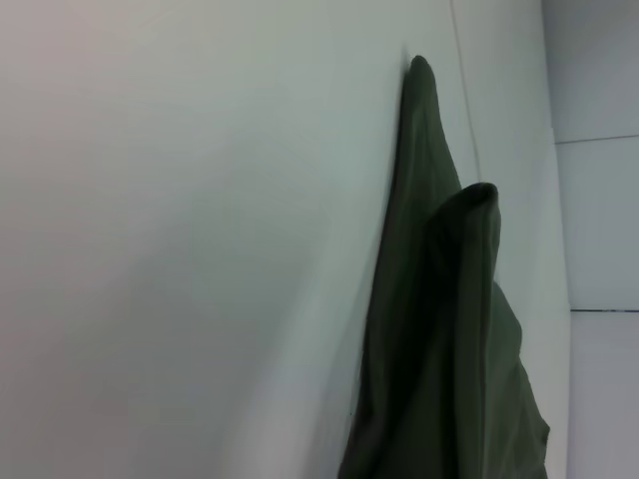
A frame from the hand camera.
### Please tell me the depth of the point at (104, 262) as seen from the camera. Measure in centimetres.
10.4

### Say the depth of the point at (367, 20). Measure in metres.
0.227

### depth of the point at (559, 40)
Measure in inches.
35.8

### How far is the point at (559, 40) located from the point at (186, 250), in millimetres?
928

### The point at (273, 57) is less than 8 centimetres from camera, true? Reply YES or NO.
NO

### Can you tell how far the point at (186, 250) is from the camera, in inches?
4.8

